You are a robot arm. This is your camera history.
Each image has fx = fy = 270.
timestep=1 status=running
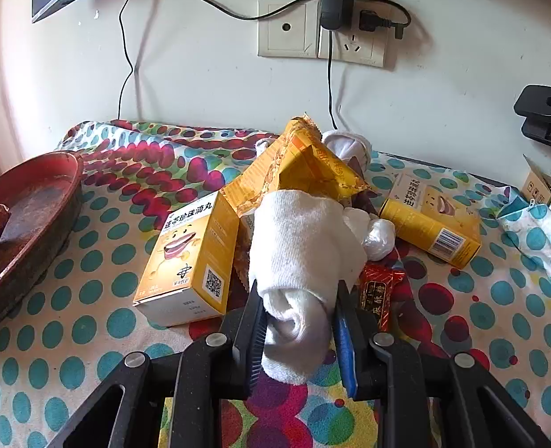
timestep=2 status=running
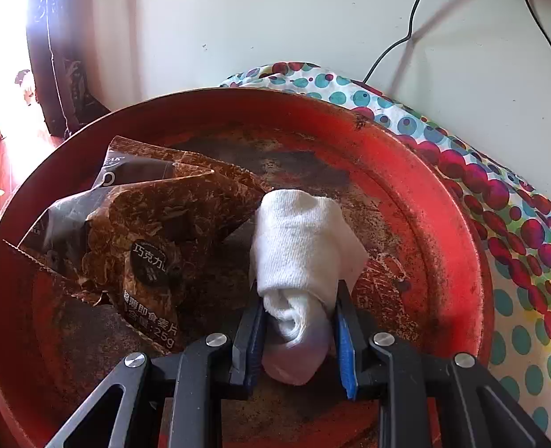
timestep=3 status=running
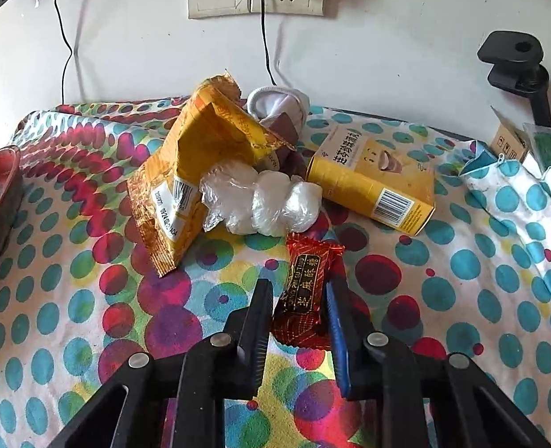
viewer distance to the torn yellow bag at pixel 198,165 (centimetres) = 15.5
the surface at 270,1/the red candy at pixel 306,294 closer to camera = red candy at pixel 306,294
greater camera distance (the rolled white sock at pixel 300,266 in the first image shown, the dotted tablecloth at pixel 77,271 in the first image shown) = dotted tablecloth
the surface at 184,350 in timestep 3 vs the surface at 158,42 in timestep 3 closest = surface at 184,350 in timestep 3
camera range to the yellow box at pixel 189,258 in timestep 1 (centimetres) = 14.8
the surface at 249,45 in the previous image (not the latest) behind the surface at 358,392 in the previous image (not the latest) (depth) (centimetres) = 42.2
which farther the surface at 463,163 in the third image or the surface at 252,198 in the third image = surface at 463,163 in the third image
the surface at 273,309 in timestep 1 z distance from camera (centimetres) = 9.6
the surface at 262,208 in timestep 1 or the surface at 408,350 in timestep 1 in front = surface at 408,350 in timestep 1
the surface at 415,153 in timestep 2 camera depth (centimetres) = 19.1
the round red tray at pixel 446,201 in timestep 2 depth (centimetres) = 16.2
